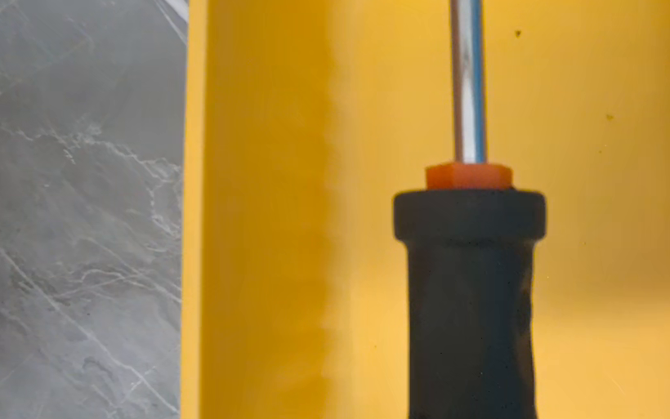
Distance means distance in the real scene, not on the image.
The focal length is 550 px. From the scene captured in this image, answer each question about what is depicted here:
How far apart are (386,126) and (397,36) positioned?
1.23 inches

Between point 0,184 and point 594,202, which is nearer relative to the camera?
point 594,202

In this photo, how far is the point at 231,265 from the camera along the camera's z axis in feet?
0.530

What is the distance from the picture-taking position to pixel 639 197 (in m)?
0.165

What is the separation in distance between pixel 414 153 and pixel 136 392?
140 millimetres

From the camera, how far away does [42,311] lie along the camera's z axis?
0.866 ft

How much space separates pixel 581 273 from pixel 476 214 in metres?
0.115

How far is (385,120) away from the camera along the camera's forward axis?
0.671ft

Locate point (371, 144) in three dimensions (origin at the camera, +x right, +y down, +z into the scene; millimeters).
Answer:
(15, -22, 206)

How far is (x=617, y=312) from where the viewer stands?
16.5cm

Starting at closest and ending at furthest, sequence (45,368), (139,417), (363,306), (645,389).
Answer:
(645,389), (363,306), (139,417), (45,368)

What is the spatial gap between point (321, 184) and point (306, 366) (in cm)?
5.7

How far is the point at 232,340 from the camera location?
0.161m

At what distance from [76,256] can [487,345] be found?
8.64 inches

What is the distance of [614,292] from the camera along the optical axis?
0.166m

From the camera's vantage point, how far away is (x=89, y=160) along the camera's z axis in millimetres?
262

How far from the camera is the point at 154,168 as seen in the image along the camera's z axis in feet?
0.815

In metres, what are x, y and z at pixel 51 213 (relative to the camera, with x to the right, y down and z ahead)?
(-0.109, 0.002, 0.267)

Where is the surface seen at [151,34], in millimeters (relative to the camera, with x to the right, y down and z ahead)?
(-69, -66, 255)

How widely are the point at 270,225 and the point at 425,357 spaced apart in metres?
0.102

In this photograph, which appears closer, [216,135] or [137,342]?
[216,135]

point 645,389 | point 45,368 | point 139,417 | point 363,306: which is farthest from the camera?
point 45,368

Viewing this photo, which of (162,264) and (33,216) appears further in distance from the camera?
(33,216)
